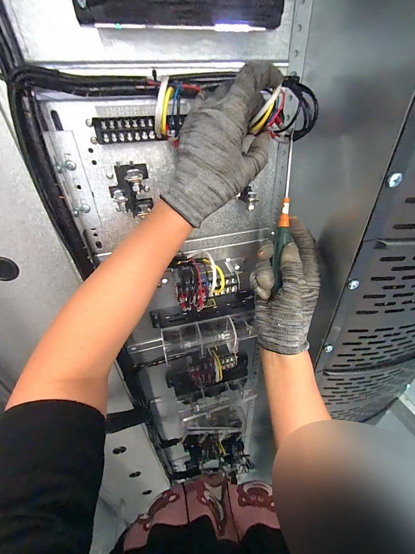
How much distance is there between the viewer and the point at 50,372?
0.739ft

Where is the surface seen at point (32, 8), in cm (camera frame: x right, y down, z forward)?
(-15.0, -23.1, 19.9)

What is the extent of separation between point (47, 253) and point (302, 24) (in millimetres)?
405

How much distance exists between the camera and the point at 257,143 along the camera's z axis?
0.245 meters

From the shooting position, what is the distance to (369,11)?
0.227 metres

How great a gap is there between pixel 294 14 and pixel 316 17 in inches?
0.91

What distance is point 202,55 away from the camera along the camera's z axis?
0.244m

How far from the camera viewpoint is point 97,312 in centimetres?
23.3

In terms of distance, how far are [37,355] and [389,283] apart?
36.7cm

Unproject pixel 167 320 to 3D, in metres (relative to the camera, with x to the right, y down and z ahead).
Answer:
(-0.069, 0.074, 0.392)

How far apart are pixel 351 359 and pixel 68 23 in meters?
0.474

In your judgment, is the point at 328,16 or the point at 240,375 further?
the point at 240,375

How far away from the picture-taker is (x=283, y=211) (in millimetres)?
280

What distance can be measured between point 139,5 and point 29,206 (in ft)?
0.740

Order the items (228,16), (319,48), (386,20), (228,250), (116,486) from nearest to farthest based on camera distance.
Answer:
(228,16) → (386,20) → (319,48) → (228,250) → (116,486)

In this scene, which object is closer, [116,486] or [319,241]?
[319,241]

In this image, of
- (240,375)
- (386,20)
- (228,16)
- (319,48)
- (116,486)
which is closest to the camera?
(228,16)

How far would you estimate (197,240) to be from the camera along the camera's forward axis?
0.362 meters

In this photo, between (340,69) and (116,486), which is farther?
(116,486)

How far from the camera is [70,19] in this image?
0.209m

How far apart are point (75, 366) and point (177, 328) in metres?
0.163

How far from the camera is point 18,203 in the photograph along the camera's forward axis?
0.888 ft

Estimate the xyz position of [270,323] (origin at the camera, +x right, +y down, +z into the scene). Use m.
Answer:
(0.076, 0.057, 0.281)
